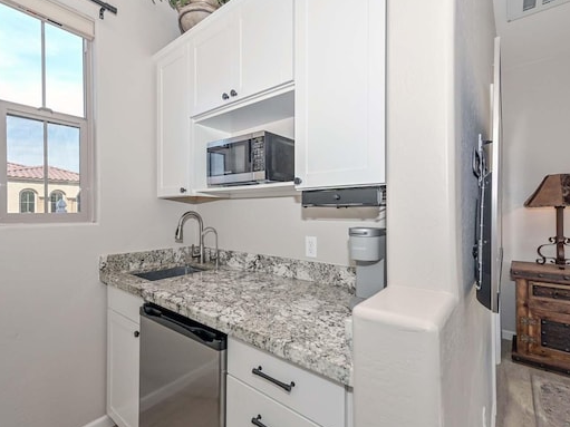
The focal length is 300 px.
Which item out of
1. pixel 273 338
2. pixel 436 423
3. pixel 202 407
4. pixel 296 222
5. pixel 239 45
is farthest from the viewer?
pixel 296 222

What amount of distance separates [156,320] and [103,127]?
1216 millimetres

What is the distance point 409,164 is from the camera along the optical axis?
82 centimetres

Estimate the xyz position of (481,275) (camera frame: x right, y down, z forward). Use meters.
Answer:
(0.68, 0.22, 1.07)

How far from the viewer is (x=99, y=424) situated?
1741mm

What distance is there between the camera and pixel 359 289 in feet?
4.28

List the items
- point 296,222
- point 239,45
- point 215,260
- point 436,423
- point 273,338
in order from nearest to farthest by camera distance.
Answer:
point 436,423, point 273,338, point 239,45, point 296,222, point 215,260

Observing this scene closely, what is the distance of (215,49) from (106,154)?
92 cm

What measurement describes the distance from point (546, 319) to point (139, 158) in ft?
11.2

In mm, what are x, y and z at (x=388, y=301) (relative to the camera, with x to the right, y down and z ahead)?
(251, 215, 737)

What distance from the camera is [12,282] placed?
1435mm

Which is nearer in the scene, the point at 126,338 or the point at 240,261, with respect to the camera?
the point at 126,338

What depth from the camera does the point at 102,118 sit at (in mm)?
1764

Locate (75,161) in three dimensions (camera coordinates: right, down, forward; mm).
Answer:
(-1256, -313, 1729)

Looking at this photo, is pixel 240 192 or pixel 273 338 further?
pixel 240 192

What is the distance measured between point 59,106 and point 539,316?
3.80 meters

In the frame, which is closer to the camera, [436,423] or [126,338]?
[436,423]

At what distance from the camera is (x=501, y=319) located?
319cm

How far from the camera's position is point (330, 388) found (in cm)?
83

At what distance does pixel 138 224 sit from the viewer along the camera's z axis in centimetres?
198

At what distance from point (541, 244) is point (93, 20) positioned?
404 centimetres

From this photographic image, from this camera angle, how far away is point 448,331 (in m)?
0.72

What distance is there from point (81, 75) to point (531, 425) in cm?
350
